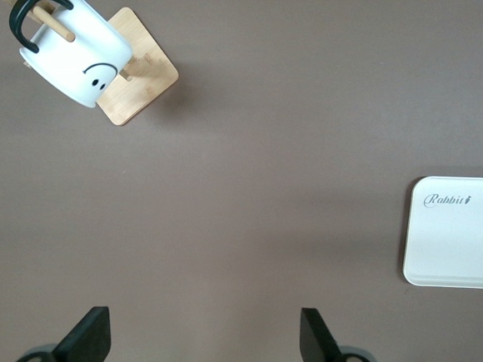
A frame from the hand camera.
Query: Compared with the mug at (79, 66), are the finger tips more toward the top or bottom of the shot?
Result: bottom
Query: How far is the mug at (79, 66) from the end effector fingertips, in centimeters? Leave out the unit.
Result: 31.2
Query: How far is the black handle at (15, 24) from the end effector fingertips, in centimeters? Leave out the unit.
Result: 34.6
